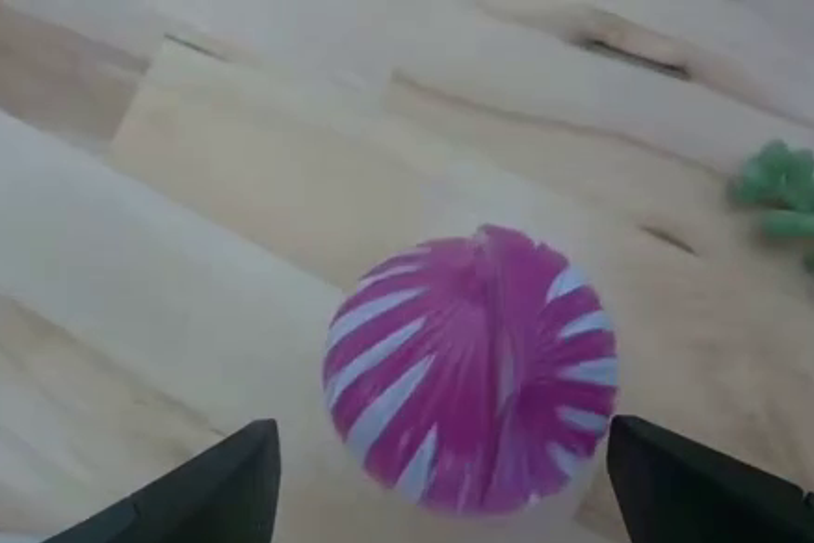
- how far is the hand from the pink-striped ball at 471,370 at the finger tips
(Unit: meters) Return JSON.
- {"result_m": 0.016}
